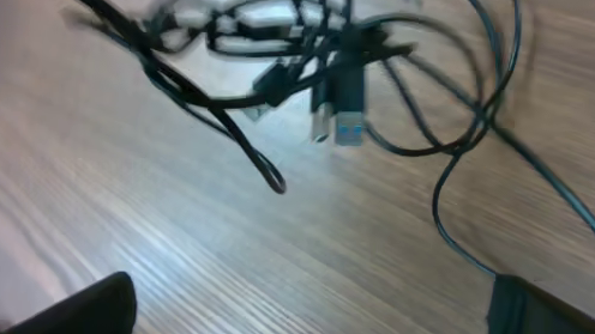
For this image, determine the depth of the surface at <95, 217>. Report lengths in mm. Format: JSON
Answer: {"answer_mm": 405}
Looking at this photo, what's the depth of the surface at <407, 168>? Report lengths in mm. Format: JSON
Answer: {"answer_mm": 269}
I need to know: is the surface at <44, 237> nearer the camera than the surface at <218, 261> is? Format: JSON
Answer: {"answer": false}
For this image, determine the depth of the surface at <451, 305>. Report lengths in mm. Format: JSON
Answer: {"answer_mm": 253}
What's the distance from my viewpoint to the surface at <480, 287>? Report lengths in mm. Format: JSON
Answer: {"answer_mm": 246}
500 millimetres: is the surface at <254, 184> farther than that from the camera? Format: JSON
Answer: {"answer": false}
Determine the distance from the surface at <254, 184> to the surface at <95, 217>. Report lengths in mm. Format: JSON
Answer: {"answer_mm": 191}
